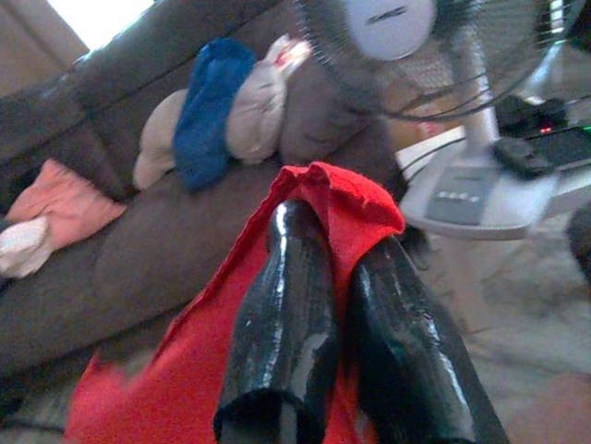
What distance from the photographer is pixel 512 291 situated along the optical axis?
2.932ft

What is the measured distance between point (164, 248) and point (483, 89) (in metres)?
0.811

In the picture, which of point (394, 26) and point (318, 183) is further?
point (394, 26)

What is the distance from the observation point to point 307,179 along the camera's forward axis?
8.0cm

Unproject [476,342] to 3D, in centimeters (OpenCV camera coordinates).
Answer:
(42.5, 29.3, 85.8)

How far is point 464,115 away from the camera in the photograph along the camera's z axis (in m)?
0.517

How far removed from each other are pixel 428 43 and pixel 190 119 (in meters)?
0.678

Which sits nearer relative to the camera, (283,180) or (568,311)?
(283,180)

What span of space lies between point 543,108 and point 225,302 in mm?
806

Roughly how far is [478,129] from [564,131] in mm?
146

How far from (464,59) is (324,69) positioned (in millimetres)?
211

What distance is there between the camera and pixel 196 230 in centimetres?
96.9

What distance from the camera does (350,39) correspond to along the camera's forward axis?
45.3cm

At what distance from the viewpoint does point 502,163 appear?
64.1 cm

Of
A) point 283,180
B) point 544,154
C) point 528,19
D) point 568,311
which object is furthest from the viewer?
point 568,311

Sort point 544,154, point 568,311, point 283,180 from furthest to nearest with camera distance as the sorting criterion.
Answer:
point 568,311, point 544,154, point 283,180

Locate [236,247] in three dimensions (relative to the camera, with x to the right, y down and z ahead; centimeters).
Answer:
(-1.9, 1.0, 12.2)

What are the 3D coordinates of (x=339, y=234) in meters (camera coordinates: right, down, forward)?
(0.008, 0.003, 0.069)

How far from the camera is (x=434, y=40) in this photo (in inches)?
17.49

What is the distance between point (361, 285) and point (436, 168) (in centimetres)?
75.1

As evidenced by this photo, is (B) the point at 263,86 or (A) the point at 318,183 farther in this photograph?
(B) the point at 263,86

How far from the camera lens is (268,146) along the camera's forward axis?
967 millimetres

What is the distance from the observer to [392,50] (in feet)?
1.417
